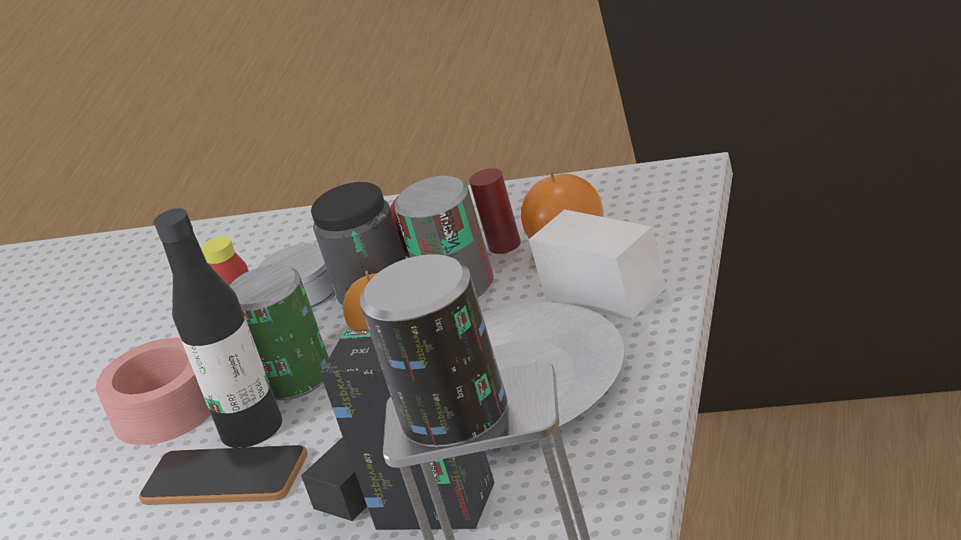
How far do you reckon the jar @ (355, 233) is from the bottle @ (217, 340)?

My estimate is 0.22 m.

What's the depth of the bottle @ (217, 340) in this frame?

The bottle @ (217, 340) sits about 1.66 m away.

The cylinder @ (495, 211) is how far from the camera?

Close to 1.87 m.

How far is the jar @ (355, 233) from me, looking through this camera?

It's 1.82 m away.

Length of the straight line joining the can @ (282, 328) and the cylinder @ (495, 211)?

Roughly 0.27 m in a straight line.

The surface at (554, 514) to the surface at (927, 493), how far?

I'd say 1.28 m.

What depth would a depth sensor at the camera report for the can @ (282, 328)?

1.72 m from the camera.

What is the direct line distance between the surface at (340, 145) and the surface at (257, 341)?

I'd say 2.41 m.

